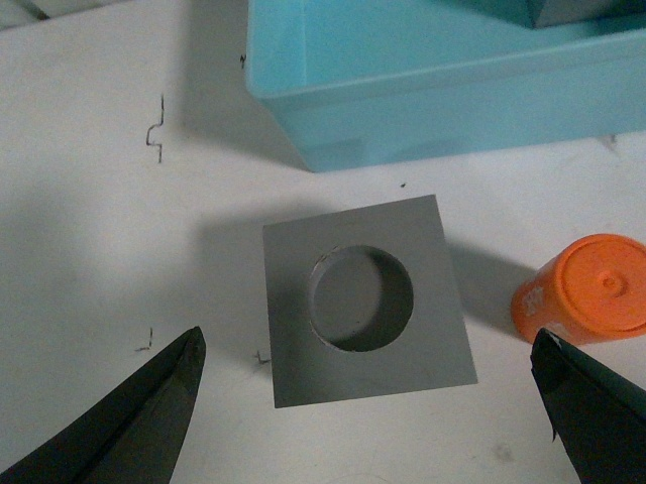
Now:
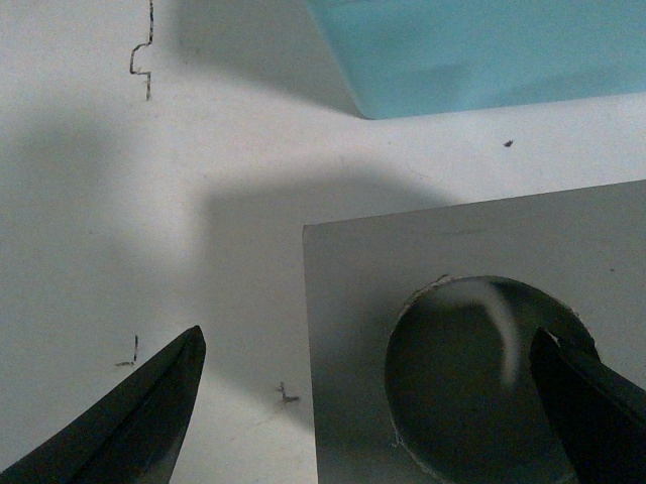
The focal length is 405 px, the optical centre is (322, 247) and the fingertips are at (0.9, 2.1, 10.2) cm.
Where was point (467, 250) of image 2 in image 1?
[349, 233]
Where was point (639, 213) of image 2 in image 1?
[432, 210]
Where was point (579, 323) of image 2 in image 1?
[402, 265]
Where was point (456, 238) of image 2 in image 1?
[343, 227]
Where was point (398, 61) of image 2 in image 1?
[323, 138]
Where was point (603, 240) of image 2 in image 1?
[414, 224]
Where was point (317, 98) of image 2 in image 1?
[280, 159]
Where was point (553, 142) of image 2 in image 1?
[427, 183]
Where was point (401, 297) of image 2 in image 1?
[315, 259]
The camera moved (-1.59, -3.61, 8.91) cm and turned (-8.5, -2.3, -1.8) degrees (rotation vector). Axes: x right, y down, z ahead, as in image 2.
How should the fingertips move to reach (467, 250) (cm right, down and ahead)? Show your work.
In image 1: (349, 233)
Lens distortion: small
With the camera's turn undone = (349, 233) rotated by (8.5, 2.3, 1.8) degrees = (367, 173)
Parallax in x = 367 − 467 = -100 px
Pixels from centre = 367 − 322 = 45 px
Depth = (focal length × move right − pixels from centre × move ahead) ÷ parallax = (405 × (-1.59) − 45 × 8.91) ÷ (-100) = (-643.95 − 400.95) ÷ (-100) = -1044.9 ÷ (-100) = 10.4 cm
Right of the camera = (x − centre x) × depth ÷ focal length = (467 − 322) × 10.4 ÷ 405 = 3.7 cm
Down from the camera = (y − centre y) × depth ÷ focal length = (250 − 247) × 10.4 ÷ 405 = 0.1 cm
From the fingertips = (right, down, depth) − fingertips = (3.7, 0.1, 10.4) − (0.9, 2.1, 10.2) = (2.8, -2.0, 0.2) cm
Would the fingertips close on that exact spot? maybe
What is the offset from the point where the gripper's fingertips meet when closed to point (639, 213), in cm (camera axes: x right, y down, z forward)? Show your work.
In image 1: (432, 210)
Lens distortion: small
With the camera's turn undone = (432, 210) rotated by (8.5, 2.3, 1.8) degrees = (455, 151)
Parallax in x = 455 − 639 = -184 px
Pixels from centre = 455 − 322 = 133 px
Depth = (focal length × move right − pixels from centre × move ahead) ÷ parallax = (405 × (-1.59) − 133 × 8.91) ÷ (-184) = (-643.95 − 1185.03) ÷ (-184) = -1828.98 ÷ (-184) = 9.9 cm
Right of the camera = (x − centre x) × depth ÷ focal length = (639 − 322) × 9.9 ÷ 405 = 7.7 cm
Down from the camera = (y − centre y) × depth ÷ focal length = (213 − 247) × 9.9 ÷ 405 = -0.8 cm
From the fingertips = (right, down, depth) − fingertips = (7.7, -0.8, 9.9) − (0.9, 2.1, 10.2) = (6.8, -2.9, -0.3) cm
Would the fingertips close on that exact spot? no
